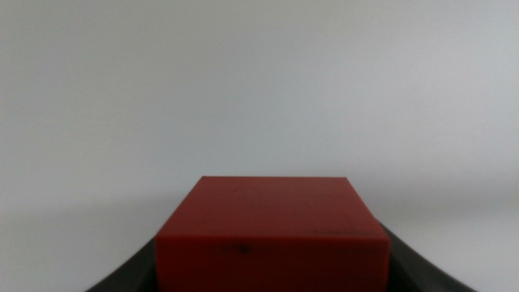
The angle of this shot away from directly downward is 7 deg.
